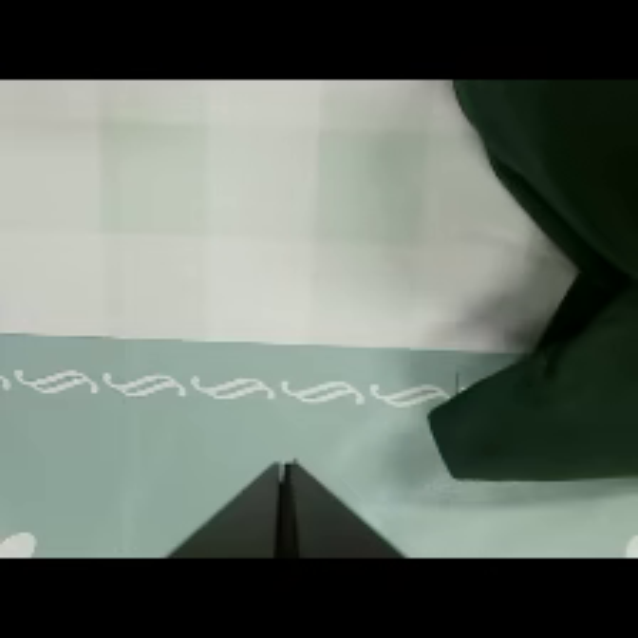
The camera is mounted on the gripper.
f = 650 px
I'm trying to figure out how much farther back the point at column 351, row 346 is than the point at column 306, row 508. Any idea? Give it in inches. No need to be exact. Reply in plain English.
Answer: Just about 4 in.
